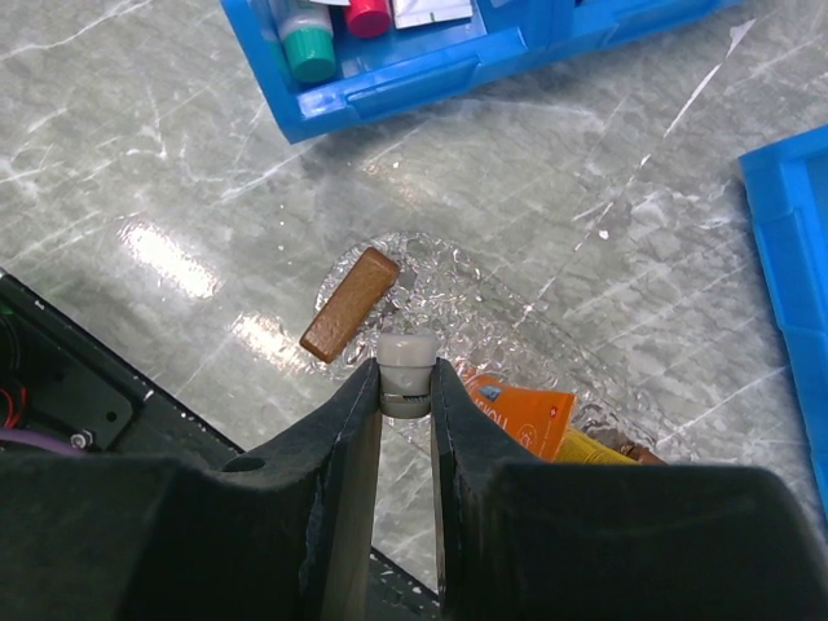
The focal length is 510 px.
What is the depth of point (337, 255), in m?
0.33
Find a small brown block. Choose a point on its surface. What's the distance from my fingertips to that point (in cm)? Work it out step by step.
Where the fingertips would meet: at (405, 370), depth ≈ 14.9 cm
Small brown block: at (375, 272), depth ≈ 24.5 cm
Forward = object depth - fingertip depth = 24.5 - 14.9 = 9.6 cm
Right of the fingertips ≈ -1.7 cm
Down from the fingertips ≈ -3.5 cm
Straight-line distance = √(forward² + right² + down²) = √(9.6² + (-1.7)² + (-3.5)²) = 10.4 cm
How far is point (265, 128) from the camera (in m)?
0.32
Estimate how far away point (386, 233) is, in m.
0.33
